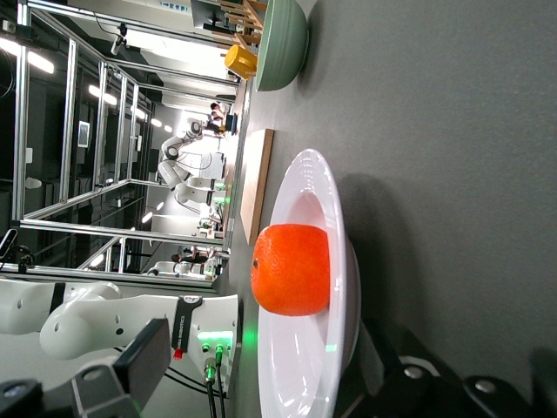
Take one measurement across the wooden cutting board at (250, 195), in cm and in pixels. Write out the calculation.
Physical size: about 22.7 cm
Endpoints: (245, 231), (260, 131)
Apparent size = sqrt((260 - 245)^2 + (231 - 131)^2) = 101 px
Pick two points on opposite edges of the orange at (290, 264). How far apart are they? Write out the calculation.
Physical size: about 6.2 cm
Endpoints: (290, 224), (290, 315)
Apparent size = 315 - 224 = 91 px
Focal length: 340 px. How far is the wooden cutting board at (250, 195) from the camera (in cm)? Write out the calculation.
Depth = focal length * physical size / apparent size = 340 * 22.7 / 101 = 76.4 cm
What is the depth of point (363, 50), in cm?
25.3
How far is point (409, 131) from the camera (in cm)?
17.6
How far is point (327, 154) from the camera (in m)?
0.306
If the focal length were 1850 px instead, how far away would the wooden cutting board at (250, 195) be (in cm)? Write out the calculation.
Depth = focal length * physical size / apparent size = 1850 * 22.7 / 101 = 415.8 cm
